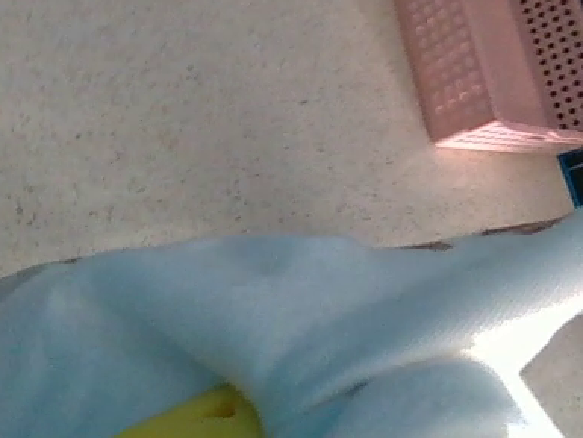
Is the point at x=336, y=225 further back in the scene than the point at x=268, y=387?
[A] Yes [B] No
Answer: [A] Yes
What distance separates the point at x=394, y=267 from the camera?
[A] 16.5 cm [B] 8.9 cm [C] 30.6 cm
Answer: [B] 8.9 cm
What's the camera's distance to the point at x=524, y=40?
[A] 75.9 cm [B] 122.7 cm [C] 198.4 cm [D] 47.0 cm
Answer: [A] 75.9 cm
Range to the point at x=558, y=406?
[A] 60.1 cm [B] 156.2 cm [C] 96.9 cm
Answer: [A] 60.1 cm
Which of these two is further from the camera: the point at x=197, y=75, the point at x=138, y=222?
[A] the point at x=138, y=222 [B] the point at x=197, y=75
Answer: [B] the point at x=197, y=75
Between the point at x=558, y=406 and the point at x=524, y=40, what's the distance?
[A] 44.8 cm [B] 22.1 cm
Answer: [A] 44.8 cm
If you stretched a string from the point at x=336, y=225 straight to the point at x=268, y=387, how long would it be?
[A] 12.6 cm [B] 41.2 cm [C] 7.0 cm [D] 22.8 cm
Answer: [B] 41.2 cm
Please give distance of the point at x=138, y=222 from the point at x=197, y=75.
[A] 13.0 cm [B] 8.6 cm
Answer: [A] 13.0 cm
